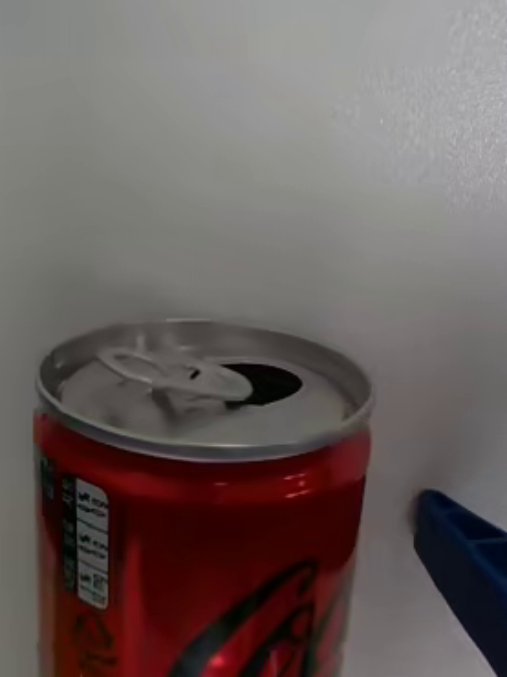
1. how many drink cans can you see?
just one
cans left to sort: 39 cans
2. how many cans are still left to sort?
there are 39 cans left to sort.
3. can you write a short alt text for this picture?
an opened red drink can stands against a plain pale background, with a blue pointed piece at the right edge.
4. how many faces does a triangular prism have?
five faces
5. At what distance from the camera does the spot at pixel (222, 341) appear (meters)? Format: JSON
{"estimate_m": 0.135}
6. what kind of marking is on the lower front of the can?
dark, swooping script lettering
7. Let me know the depth of the small red aluminium soda can seen at (202, 586). I need it in meters. Format: JSON
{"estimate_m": 0.095}
